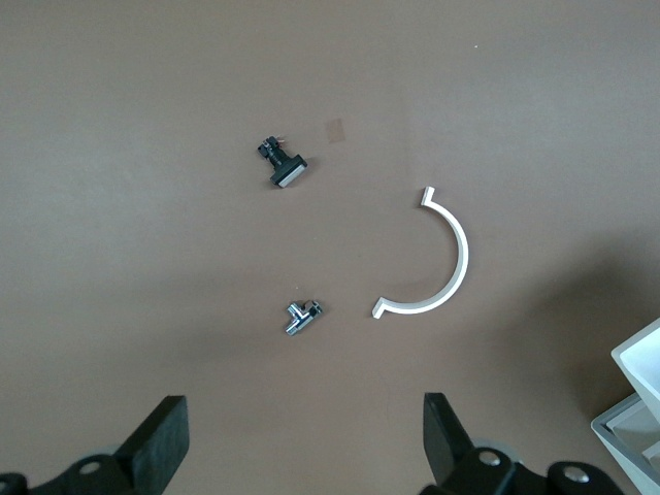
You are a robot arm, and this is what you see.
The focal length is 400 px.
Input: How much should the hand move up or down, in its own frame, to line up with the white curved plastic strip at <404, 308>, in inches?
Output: down by 2.0 in
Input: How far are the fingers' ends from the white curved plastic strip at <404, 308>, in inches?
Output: ~16.1 in
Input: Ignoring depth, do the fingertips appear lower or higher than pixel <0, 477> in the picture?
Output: higher
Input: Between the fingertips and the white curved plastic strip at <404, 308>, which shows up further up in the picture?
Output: the white curved plastic strip at <404, 308>
